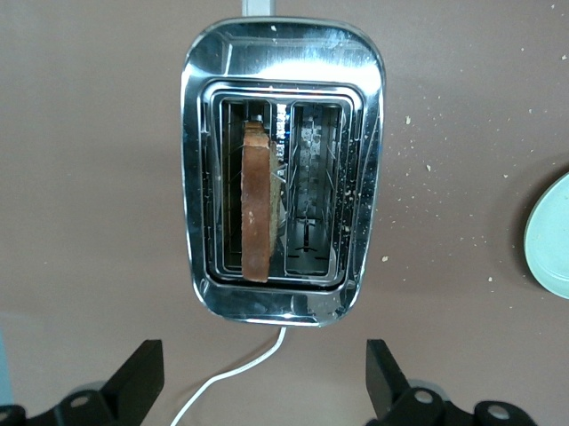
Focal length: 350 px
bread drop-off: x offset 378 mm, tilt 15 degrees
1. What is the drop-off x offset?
378 mm
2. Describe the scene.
A shiny metal two-slot toaster sits on a plain surface, seen from above, with a slice of bread in its left slot. Crumbs are scattered to the right, near a partly visible light teal round object. Two black gripper fingers reach in from the bottom of the view.
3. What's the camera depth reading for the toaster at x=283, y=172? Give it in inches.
10.3
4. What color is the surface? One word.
Beige
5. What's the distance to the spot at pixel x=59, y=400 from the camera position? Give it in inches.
23.3
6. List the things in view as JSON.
["toaster", "bread slice", "white cord", "crumbs", "light teal round object", "black gripper fingers"]
